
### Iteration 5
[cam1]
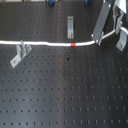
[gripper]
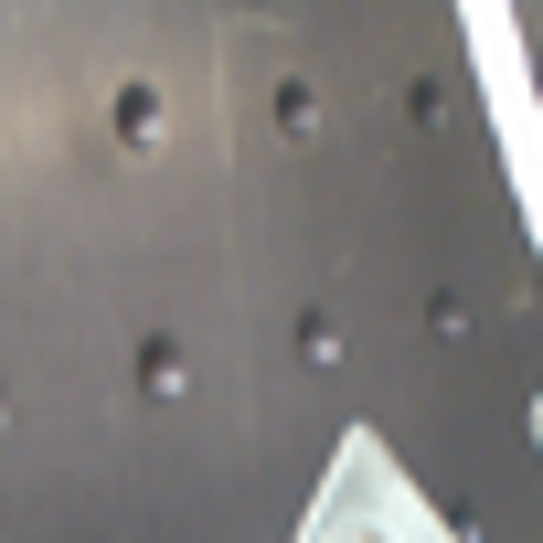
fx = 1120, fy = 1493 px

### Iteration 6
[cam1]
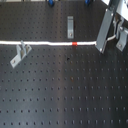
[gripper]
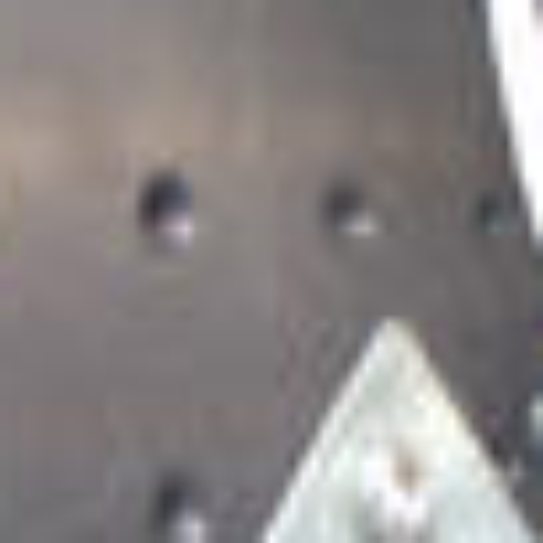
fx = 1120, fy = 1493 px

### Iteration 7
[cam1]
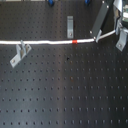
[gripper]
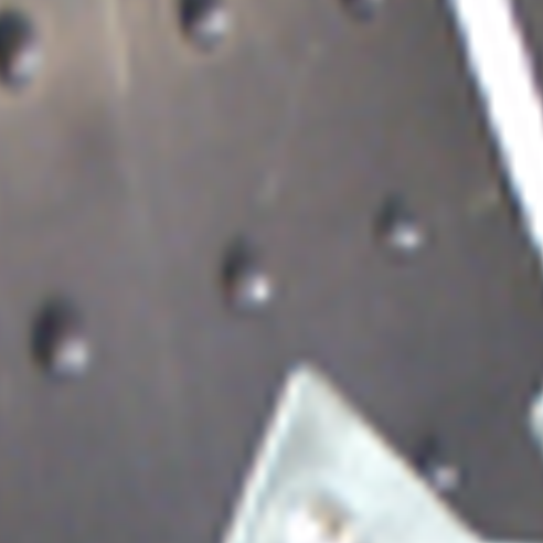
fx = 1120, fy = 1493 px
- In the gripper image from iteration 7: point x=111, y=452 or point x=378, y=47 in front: Point x=111, y=452
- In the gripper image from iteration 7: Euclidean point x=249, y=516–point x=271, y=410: 0.4 inches
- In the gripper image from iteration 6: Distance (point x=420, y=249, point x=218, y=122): 1.2 inches
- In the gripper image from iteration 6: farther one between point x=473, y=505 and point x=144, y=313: Point x=473, y=505
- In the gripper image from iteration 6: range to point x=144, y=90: 4.8 inches
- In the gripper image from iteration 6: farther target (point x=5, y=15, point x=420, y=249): Point x=420, y=249
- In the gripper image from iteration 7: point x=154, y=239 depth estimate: 5.0 inches
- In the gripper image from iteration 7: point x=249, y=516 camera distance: 5.1 inches
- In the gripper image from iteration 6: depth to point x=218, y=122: 5.0 inches
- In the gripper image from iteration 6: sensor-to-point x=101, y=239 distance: 4.6 inches
